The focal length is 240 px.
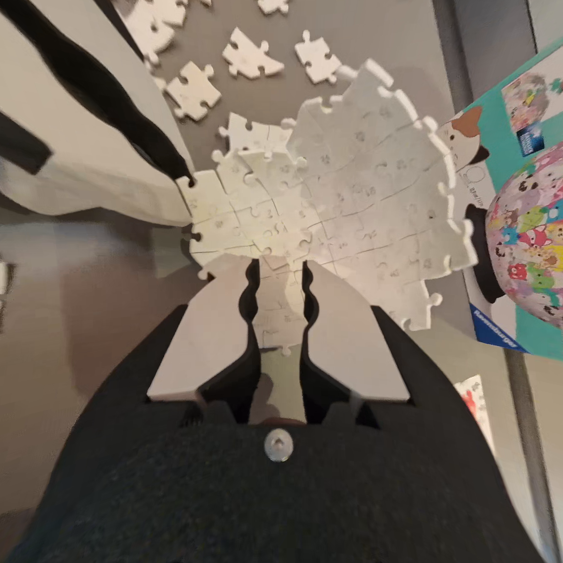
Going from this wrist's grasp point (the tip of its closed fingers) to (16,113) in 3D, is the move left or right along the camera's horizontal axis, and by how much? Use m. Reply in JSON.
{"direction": "left", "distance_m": 0.070}

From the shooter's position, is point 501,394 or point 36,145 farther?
point 501,394

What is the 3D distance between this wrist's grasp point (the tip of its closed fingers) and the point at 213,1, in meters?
0.19

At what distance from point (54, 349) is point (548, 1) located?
0.53 m

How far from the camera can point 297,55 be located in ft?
0.58

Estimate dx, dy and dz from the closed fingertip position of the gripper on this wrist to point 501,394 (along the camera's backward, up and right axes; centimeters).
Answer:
(-7.9, -11.6, 20.8)

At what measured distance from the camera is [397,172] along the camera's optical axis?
0.10m

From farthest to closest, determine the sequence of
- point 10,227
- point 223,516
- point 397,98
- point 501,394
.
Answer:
point 501,394
point 10,227
point 397,98
point 223,516

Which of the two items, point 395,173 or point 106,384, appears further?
point 395,173

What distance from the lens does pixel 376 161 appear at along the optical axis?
10.7cm

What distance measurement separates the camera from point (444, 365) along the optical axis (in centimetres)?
20.7

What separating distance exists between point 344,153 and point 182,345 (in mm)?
109

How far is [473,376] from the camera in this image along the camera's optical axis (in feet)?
0.70

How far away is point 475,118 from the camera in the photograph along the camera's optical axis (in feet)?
0.56

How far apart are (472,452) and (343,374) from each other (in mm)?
31

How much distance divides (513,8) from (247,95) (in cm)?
28.8

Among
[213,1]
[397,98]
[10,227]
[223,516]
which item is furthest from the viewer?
[213,1]

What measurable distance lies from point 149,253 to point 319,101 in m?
0.13

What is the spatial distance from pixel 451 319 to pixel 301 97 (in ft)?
0.73

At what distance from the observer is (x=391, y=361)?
72 mm

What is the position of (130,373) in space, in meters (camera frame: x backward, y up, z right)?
(-0.067, -0.026, -0.043)

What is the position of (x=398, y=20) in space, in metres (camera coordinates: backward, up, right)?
(-0.200, 0.221, 0.099)

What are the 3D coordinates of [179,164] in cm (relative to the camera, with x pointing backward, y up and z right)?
(-11.4, 5.6, -4.9)

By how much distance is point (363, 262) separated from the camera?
134 millimetres

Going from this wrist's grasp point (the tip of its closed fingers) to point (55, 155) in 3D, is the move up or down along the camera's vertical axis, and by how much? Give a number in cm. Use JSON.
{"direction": "up", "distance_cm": 2.7}

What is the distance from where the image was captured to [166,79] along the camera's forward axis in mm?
158

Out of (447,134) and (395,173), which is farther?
(447,134)
